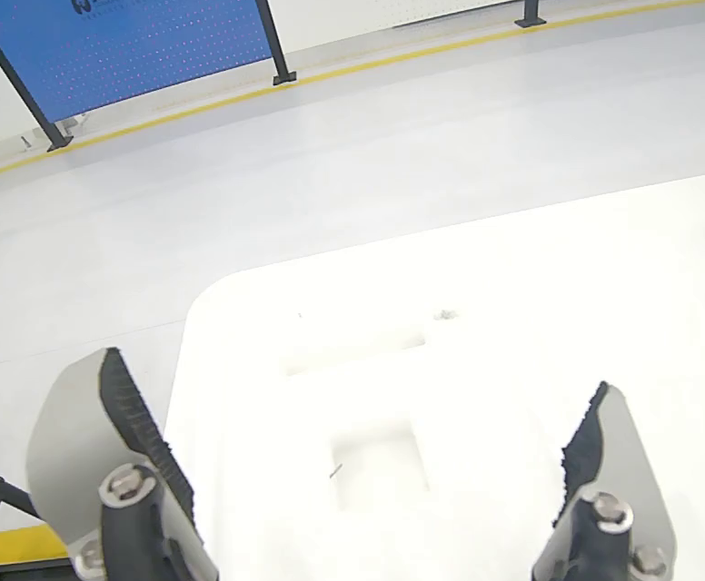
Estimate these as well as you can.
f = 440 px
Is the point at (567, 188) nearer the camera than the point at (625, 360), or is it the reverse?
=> point at (625, 360)
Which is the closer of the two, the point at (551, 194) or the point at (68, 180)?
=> point at (551, 194)
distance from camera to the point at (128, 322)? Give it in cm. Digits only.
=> 135
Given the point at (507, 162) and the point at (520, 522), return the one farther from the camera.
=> point at (507, 162)
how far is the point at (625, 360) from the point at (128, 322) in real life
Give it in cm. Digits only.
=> 138
